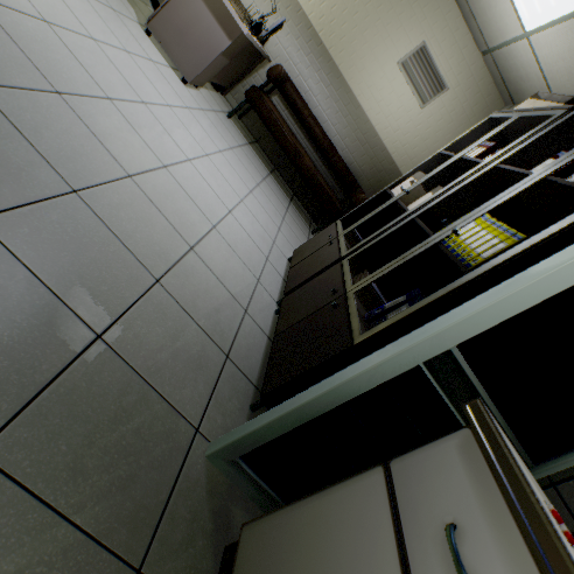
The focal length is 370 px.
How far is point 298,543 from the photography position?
1.01 m

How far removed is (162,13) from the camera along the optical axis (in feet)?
12.7

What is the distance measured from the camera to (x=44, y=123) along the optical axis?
1.71 m

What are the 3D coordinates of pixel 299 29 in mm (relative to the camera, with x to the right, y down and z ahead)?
(183, -3642, 5363)

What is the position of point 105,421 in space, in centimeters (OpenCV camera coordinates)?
(-55, 41, 113)

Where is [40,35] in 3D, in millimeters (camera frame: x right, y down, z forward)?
(-1349, -1376, 2107)

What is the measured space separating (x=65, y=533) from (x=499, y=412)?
129 cm

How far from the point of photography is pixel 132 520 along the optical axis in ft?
3.38

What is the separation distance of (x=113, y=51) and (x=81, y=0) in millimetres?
471

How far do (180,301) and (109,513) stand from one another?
97cm

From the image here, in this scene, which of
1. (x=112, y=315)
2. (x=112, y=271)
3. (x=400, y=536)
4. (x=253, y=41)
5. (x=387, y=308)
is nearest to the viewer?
(x=400, y=536)

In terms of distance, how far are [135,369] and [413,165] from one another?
570 cm

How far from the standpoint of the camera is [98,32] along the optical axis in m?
2.87

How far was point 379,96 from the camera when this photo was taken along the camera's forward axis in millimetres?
5592

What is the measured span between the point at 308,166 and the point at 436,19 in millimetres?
2675

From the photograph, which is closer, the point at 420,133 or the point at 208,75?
the point at 208,75

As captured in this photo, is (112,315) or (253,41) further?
(253,41)

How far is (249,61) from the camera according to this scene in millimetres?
5117

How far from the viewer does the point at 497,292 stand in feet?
3.50

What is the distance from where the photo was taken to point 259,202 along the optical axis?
409 cm

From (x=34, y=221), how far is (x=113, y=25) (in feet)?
9.29

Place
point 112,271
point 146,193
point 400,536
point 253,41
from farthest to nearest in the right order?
point 253,41 → point 146,193 → point 112,271 → point 400,536

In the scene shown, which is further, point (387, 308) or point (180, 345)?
point (387, 308)
